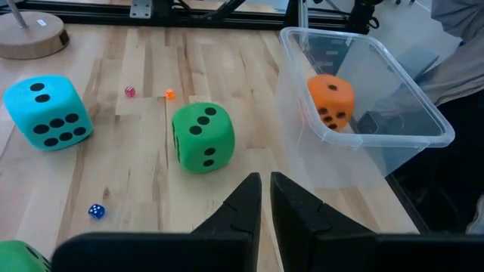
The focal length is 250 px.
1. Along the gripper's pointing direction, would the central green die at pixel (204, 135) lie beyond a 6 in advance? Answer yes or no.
yes
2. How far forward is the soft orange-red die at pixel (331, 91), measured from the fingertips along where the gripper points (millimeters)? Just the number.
329
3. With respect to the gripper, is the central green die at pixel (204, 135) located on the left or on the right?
left
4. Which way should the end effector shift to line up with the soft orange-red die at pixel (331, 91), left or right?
right
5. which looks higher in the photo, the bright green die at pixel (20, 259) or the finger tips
the finger tips
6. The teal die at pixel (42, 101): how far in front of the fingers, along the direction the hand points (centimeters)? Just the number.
22.2
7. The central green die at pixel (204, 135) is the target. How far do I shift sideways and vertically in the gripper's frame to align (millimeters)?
left: 64 / down: 53
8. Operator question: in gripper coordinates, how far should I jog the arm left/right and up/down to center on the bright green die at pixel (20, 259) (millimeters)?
left: 201 / down: 113
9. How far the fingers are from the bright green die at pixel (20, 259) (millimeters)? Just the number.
239
